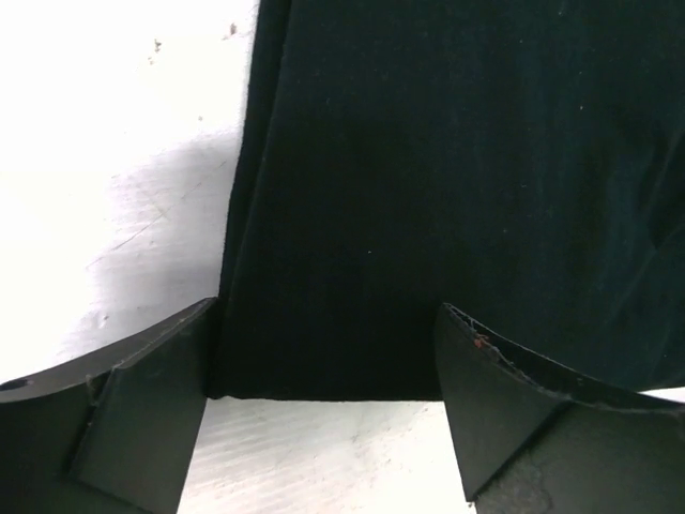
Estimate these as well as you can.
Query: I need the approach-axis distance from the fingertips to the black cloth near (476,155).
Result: 0.059 m
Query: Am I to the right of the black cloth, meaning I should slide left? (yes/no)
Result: no
